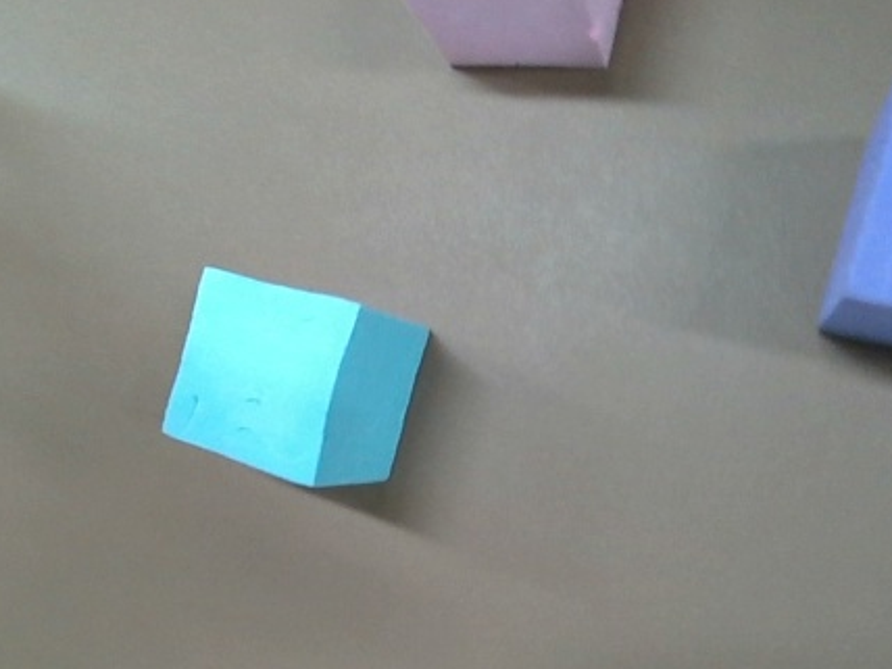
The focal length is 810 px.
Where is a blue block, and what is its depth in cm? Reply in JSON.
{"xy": [296, 378], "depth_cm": 25.6}
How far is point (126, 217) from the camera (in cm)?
37.2
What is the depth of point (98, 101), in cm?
38.2
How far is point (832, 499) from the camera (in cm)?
24.7
